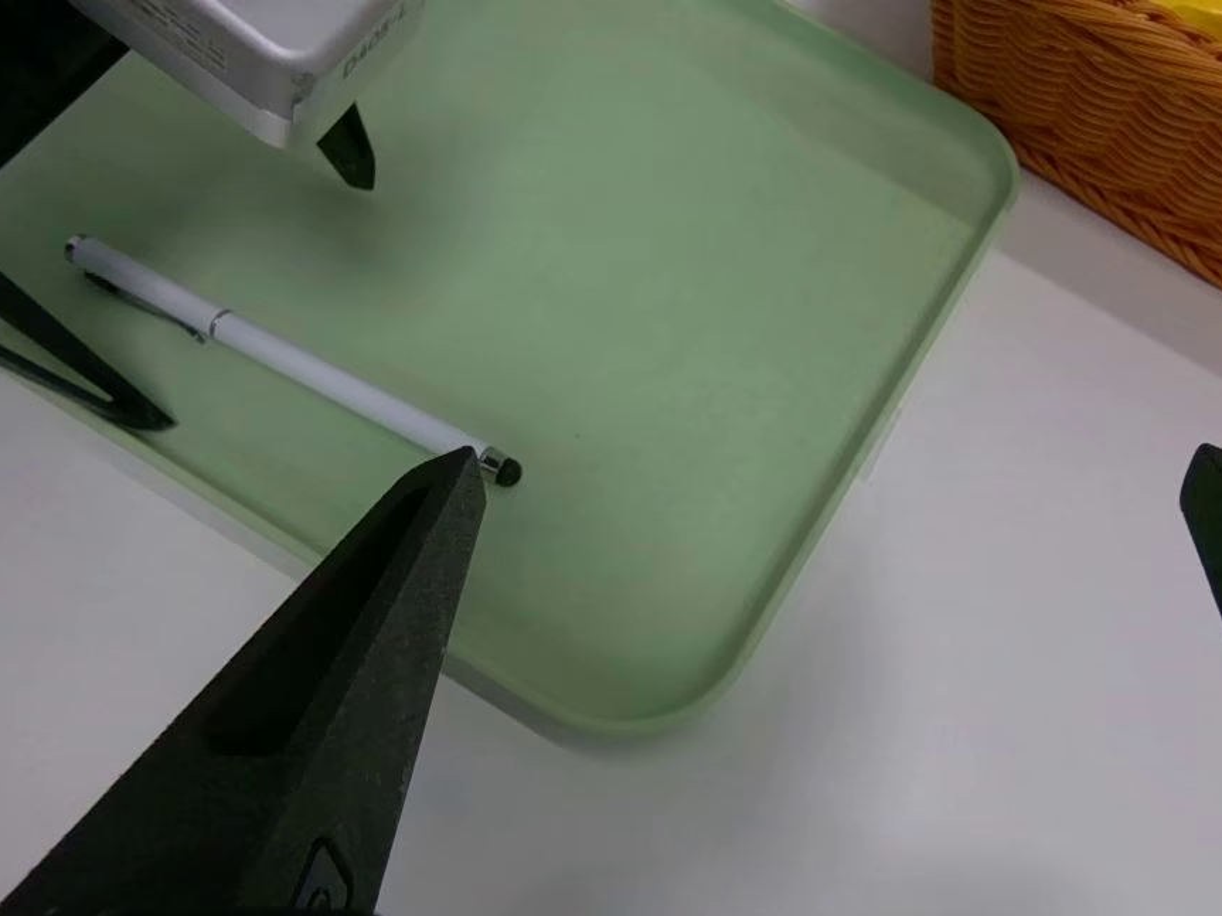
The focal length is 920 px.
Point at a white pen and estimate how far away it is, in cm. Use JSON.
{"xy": [155, 292], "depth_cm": 24.8}
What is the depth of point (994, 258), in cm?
32.7
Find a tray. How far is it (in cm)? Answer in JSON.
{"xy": [639, 273], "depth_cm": 29.1}
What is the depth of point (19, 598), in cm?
21.6
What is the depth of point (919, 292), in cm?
31.0
